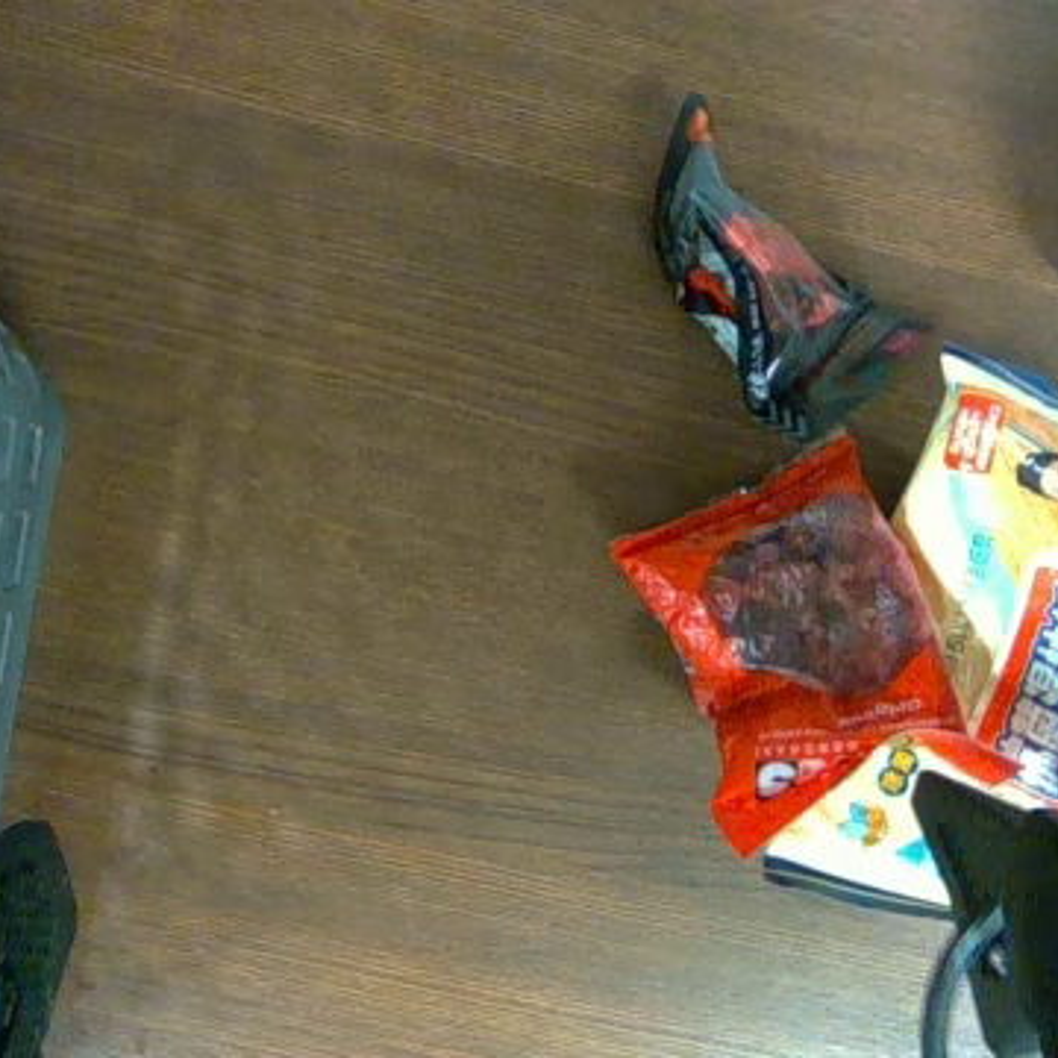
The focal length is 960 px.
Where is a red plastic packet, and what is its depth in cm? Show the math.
Position in the image: (774, 577)
Opposite edges: (723, 499), (849, 768)
Apparent size = √((849 - 723)² + (768 - 499)²) = 297 px
True size ≈ 11.1 cm
Distance from the camera = focal length × true size / apparent size = 960 × 11.1 / 297 = 35.9 cm
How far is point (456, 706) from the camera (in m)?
0.392
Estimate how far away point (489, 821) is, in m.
0.392
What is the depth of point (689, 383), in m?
0.394
